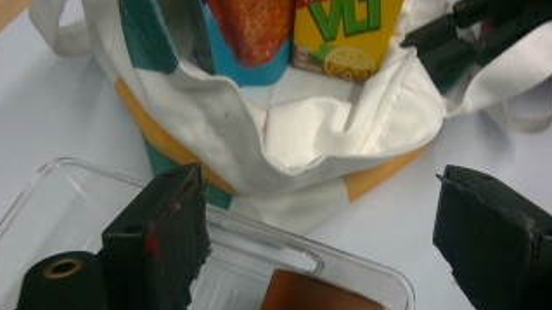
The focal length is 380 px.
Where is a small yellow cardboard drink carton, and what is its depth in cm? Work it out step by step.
Location: (350, 0)
Edge pixels: (296, 19), (394, 27)
Span in the image = √((394 − 296)² + (27 − 19)²) = 98 px
True span ≈ 6.2 cm
Depth = focal length × true span / span in the image = 380 × 6.2 / 98 = 24.0 cm
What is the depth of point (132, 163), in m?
0.24
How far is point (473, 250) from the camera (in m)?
0.09
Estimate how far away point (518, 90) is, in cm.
19.3
